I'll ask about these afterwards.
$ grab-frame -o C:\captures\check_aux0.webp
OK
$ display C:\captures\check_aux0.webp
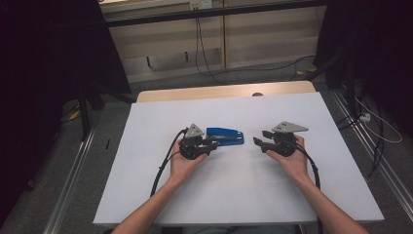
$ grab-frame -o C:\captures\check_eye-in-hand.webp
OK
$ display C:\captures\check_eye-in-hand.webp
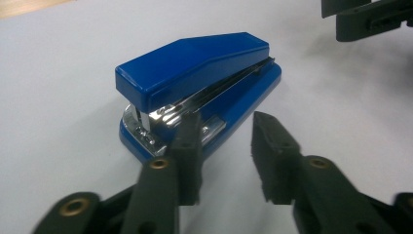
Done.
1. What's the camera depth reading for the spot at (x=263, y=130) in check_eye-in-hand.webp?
0.086m, roughly.
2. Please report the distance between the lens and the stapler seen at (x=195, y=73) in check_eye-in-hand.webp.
Estimated at 0.102m.
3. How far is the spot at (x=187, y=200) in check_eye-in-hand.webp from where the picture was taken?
Looks like 0.077m.
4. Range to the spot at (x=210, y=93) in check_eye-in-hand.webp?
The camera is 0.132m from the spot at (x=210, y=93) in check_eye-in-hand.webp.
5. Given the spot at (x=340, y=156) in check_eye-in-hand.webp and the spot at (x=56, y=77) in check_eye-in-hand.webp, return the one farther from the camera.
That would be the spot at (x=56, y=77) in check_eye-in-hand.webp.
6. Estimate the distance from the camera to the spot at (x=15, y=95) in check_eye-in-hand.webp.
I'd say 0.151m.
